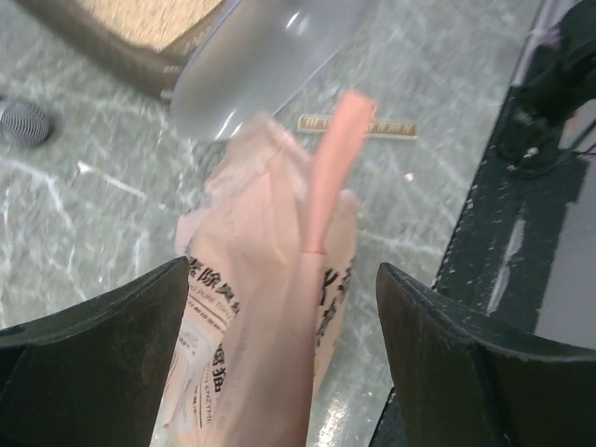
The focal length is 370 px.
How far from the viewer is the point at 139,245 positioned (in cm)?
39.9

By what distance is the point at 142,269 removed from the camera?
392 millimetres

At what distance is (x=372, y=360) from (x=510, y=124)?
35.0 cm

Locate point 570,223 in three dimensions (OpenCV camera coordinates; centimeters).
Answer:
(32.9, -0.2, 43.4)

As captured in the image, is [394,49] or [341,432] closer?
[341,432]

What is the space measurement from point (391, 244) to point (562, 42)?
0.289 meters

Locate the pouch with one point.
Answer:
(270, 307)

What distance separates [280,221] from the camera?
6.14 inches

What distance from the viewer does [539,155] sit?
0.451 meters

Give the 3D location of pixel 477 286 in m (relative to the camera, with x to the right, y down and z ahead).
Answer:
(0.202, 0.068, 0.405)

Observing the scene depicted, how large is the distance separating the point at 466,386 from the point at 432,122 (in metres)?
0.455

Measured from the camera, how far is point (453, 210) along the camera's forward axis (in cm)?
43.3

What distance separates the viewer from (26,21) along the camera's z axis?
48.0 centimetres

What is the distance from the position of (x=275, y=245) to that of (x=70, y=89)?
445mm

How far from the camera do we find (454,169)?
0.450m

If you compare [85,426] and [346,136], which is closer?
[85,426]

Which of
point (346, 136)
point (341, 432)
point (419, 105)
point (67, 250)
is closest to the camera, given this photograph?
point (346, 136)

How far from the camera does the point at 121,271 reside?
0.389 m
